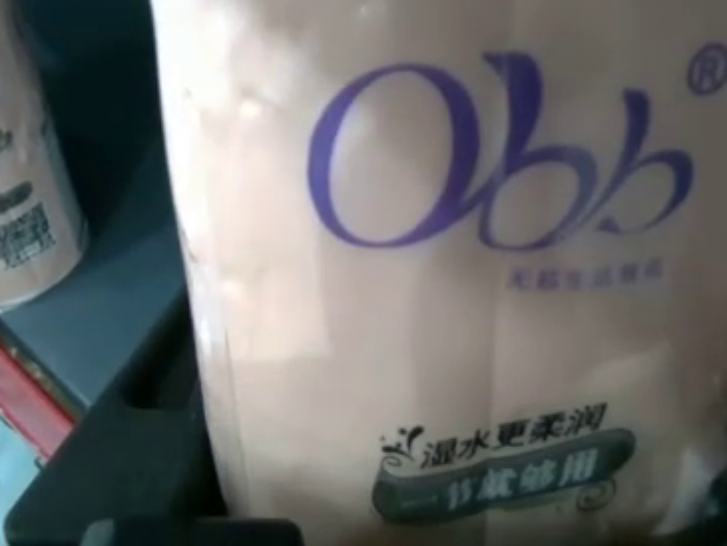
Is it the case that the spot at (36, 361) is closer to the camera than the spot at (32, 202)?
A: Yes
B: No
B

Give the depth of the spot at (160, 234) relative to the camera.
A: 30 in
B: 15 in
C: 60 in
B

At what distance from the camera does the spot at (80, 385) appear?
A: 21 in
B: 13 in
B

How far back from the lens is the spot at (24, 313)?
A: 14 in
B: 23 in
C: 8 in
A

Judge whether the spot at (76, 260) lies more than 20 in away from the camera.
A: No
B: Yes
A

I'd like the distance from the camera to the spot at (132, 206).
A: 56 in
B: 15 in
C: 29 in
B

